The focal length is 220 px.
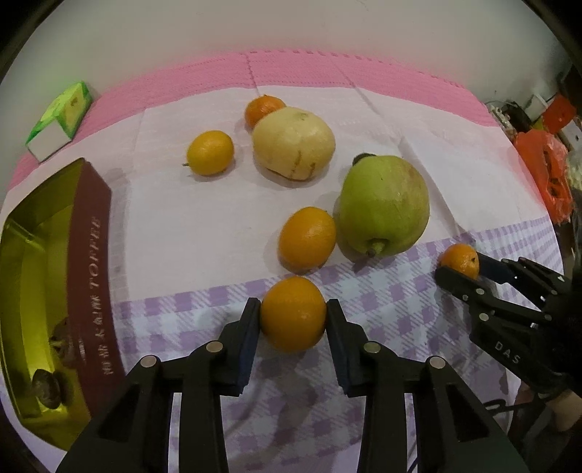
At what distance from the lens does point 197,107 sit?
0.678 feet

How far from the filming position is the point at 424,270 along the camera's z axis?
6.32 inches

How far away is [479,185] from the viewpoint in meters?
0.217

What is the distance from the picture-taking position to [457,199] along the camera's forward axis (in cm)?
19.5

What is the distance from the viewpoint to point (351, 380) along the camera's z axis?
0.063 meters

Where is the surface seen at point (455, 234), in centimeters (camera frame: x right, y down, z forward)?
(15.1, -1.1, 16.5)

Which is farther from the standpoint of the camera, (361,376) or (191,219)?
(191,219)

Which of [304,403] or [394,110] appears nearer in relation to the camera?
[304,403]

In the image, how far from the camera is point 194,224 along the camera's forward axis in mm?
154

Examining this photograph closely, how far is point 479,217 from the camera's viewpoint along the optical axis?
0.637ft

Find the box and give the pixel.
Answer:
(43, 291)

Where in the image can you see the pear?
[383,203]

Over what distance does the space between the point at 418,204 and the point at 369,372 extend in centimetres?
9.5

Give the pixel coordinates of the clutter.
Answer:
(545, 152)

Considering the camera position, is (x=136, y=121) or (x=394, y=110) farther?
(x=394, y=110)

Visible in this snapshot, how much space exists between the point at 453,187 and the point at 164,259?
292 millimetres

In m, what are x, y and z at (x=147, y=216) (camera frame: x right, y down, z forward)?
(-0.116, -0.024, 0.152)

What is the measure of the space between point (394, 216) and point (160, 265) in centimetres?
15.5

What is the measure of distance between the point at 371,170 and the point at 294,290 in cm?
7.9

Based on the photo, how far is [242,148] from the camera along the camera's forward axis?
0.186 metres
